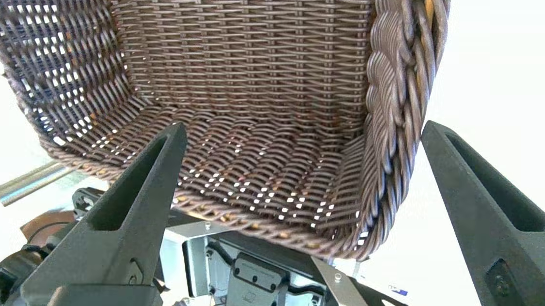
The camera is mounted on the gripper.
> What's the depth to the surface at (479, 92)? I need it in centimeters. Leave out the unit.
26.9
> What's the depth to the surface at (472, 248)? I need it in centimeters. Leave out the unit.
9.6
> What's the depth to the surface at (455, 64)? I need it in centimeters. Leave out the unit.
26.8
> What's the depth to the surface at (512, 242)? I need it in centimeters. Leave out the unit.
7.7
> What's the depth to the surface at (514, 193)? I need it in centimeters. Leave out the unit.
9.0
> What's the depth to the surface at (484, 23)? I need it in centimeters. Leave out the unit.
24.9
